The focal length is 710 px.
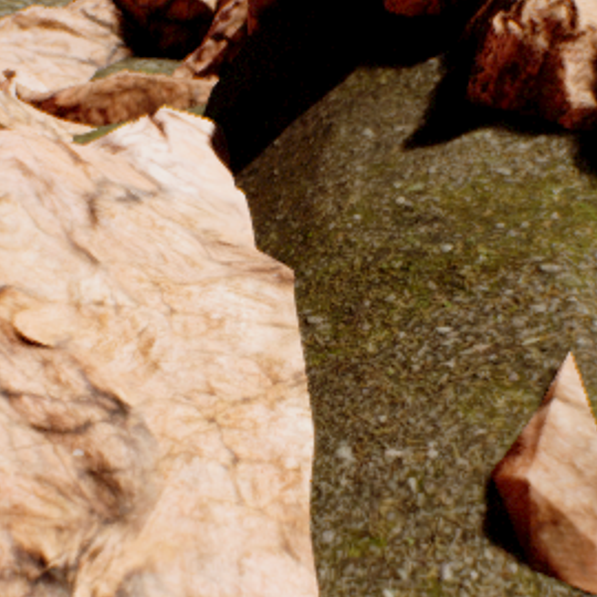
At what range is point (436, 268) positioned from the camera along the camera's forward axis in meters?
4.73

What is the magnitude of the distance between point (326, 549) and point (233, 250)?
2.85 metres

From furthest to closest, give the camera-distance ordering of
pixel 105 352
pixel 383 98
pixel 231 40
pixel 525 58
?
pixel 231 40 > pixel 383 98 > pixel 525 58 > pixel 105 352

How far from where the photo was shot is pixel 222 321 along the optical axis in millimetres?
4646

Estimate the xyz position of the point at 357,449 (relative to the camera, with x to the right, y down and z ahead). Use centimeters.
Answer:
(32, 85, 388)

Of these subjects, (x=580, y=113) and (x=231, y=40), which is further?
(x=231, y=40)

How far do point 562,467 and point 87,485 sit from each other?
231 centimetres

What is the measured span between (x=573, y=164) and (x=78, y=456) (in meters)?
3.91

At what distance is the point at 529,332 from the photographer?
13.5ft

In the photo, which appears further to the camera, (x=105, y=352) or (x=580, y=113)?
(x=580, y=113)

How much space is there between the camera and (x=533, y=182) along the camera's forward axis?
5.17 meters

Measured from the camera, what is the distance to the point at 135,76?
25.8 metres

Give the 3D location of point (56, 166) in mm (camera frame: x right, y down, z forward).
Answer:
(-1783, -948, 5176)

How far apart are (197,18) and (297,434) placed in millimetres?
32787

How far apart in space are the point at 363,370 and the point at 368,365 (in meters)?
0.04

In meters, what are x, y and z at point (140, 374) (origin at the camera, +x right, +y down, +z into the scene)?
(-0.92, 0.45, 4.05)

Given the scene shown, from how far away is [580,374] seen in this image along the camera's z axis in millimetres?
3808

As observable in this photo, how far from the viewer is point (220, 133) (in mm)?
7913

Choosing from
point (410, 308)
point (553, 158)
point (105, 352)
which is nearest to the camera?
point (105, 352)

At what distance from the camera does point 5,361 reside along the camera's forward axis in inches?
147

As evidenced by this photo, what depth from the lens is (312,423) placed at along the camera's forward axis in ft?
13.5

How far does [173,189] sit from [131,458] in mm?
3119
